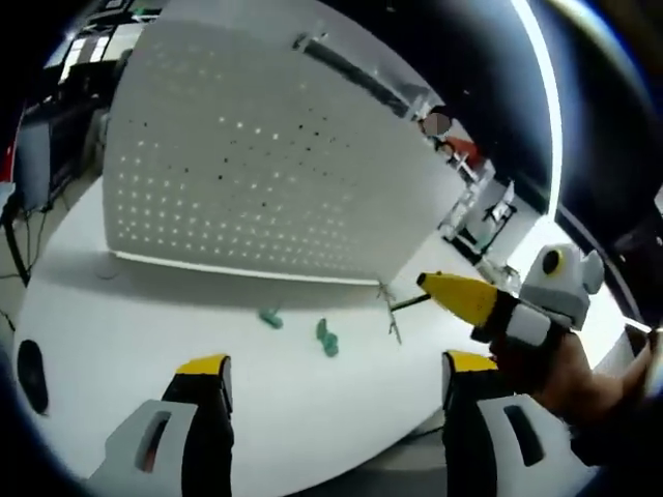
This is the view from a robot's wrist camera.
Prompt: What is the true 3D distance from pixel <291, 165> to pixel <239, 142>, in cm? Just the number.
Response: 8

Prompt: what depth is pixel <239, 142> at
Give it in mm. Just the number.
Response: 241

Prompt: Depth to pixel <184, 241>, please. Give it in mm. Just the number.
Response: 300

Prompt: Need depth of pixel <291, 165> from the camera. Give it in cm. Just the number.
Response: 29

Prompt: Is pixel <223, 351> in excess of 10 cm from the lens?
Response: Yes.

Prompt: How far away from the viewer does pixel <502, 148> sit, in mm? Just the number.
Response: 2883

